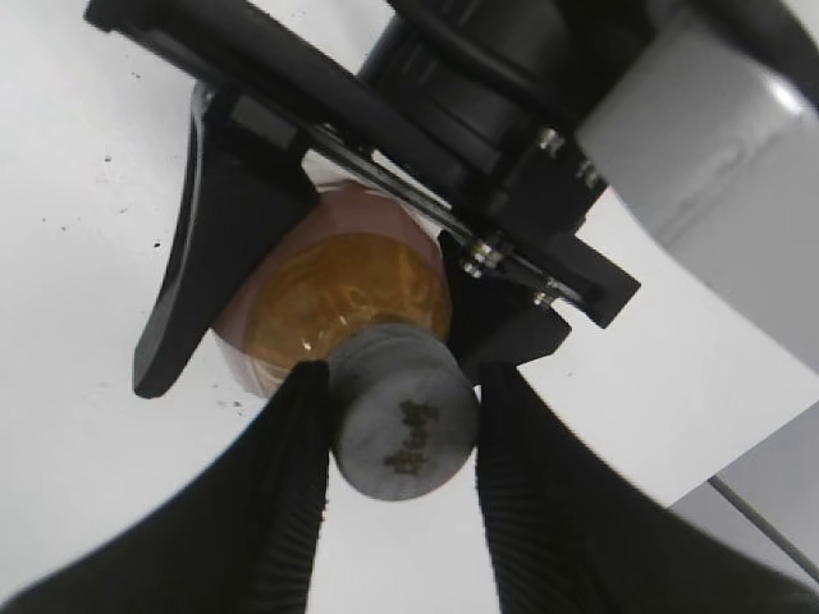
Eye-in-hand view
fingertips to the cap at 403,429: 13 mm
